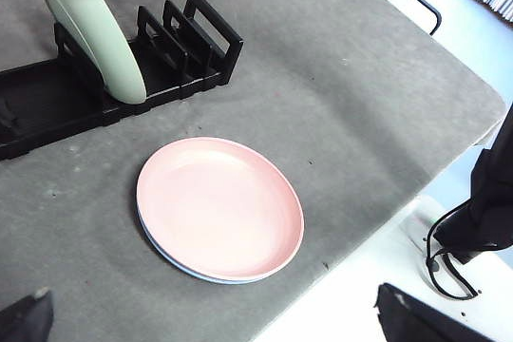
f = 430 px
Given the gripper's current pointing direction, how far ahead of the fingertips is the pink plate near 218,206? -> about 38.4 centimeters
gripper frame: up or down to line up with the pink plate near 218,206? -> down
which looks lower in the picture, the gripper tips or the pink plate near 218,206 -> the gripper tips
